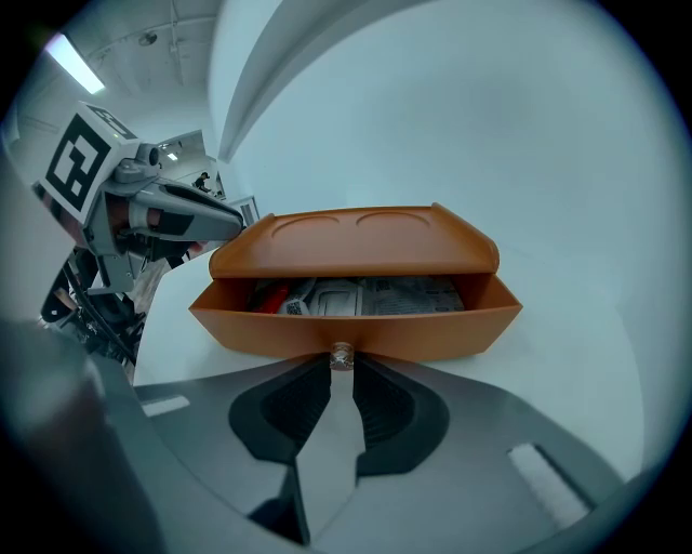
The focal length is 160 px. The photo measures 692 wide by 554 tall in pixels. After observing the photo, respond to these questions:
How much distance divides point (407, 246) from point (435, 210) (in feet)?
0.282

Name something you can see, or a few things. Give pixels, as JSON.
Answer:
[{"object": "drawer", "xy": [357, 329]}, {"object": "small metal knob", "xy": [341, 355]}]

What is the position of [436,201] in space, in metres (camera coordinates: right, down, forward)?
(0.216, -0.175, 0.345)

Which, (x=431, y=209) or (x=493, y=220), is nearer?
(x=431, y=209)

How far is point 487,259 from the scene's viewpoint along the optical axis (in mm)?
108

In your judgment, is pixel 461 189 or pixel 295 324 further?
pixel 461 189

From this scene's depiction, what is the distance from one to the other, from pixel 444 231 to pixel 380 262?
8.0 cm

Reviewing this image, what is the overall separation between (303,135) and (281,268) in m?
0.746

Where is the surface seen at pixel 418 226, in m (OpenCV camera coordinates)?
(0.070, -0.046, 0.147)

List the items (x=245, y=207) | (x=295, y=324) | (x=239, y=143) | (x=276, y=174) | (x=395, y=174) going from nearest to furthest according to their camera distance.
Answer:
(x=295, y=324) → (x=395, y=174) → (x=276, y=174) → (x=239, y=143) → (x=245, y=207)

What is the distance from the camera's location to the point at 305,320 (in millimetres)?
101

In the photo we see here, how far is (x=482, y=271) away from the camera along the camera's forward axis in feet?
0.351

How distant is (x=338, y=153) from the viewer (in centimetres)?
48.3

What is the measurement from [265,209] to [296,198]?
2.634ft

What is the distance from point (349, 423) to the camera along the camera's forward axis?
9.6cm

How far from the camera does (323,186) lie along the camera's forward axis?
0.633 meters

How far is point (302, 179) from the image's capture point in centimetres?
72.6

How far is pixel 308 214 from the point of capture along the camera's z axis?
212 mm
